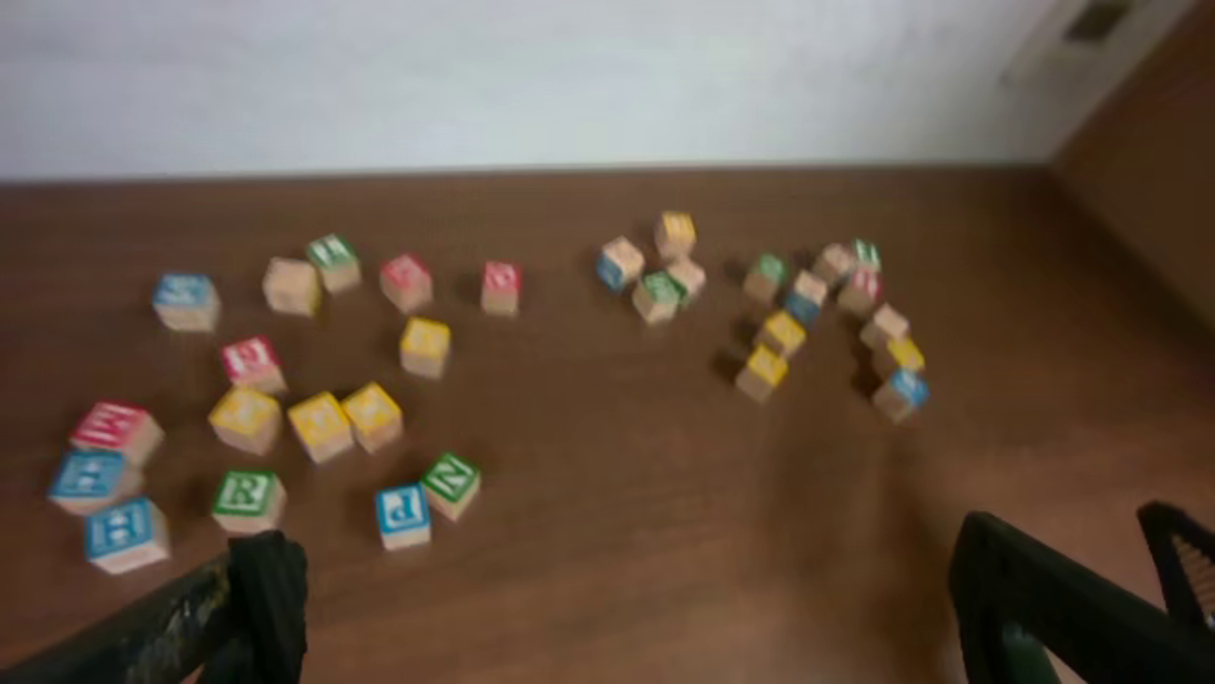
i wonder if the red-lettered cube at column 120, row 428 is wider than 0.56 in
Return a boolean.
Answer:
True
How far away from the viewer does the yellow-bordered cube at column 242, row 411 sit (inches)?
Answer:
About 16.4 in.
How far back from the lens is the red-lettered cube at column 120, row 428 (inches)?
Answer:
About 15.4 in from the camera.
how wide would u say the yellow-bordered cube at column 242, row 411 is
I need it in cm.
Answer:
3.4 cm wide.
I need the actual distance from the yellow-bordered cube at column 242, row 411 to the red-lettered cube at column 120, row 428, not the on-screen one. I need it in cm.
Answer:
Somewhere around 7.0 cm.
